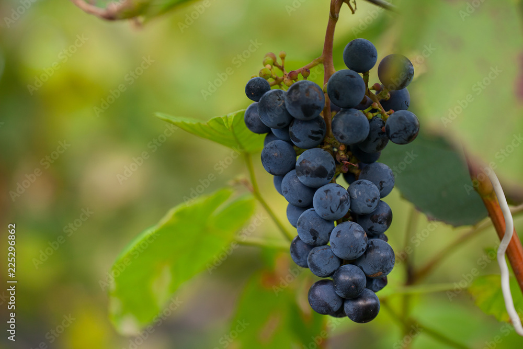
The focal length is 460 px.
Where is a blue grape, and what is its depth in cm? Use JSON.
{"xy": [305, 100], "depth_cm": 18.0}
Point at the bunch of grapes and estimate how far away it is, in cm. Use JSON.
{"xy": [324, 158], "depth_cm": 18.7}
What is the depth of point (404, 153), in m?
0.27
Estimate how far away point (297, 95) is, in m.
0.18
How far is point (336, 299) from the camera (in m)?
0.19
